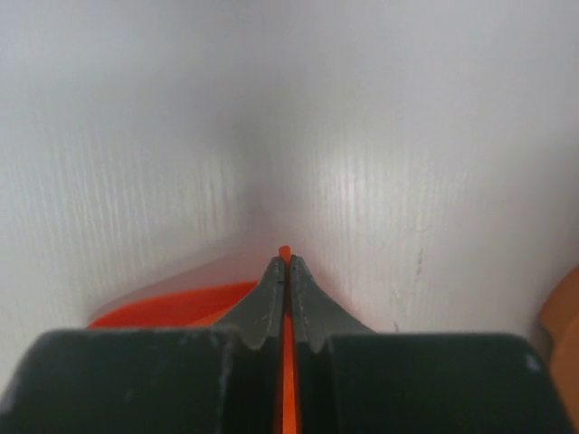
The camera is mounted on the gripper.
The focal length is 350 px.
Q: Nearer to camera: the surface at (301, 251), or the surface at (266, 49)?
[A] the surface at (266, 49)
[B] the surface at (301, 251)
A: A
Q: Of the two, the surface at (164, 60) and the surface at (373, 261), which is closest to the camera?
[A] the surface at (164, 60)
[B] the surface at (373, 261)
A: A
Q: Estimate the distance that separates the surface at (266, 49) and the surface at (373, 261).
[A] 8.4 cm
[B] 11.9 cm
A: B
Q: What depth would a depth sensor at the camera report for the surface at (435, 132)?
[A] 61.8 cm
[B] 26.5 cm
[C] 17.3 cm
[D] 40.4 cm
A: C
Q: From this vantage point, how far off is the surface at (361, 88)?
[A] 33.4 cm
[B] 16.5 cm
[C] 8.2 cm
[D] 4.1 cm
A: B
Q: So how far is the surface at (361, 88) from the surface at (435, 132)?
[A] 2.9 cm
[B] 4.3 cm
A: B
Q: is the camera less than 20 cm away from the surface at (358, 134)
[A] Yes
[B] No
A: A
Q: What's the spatial distance between the surface at (164, 60) and the surface at (301, 251)?
[A] 11.2 cm
[B] 23.5 cm
[C] 5.4 cm
[D] 2.6 cm
A: A
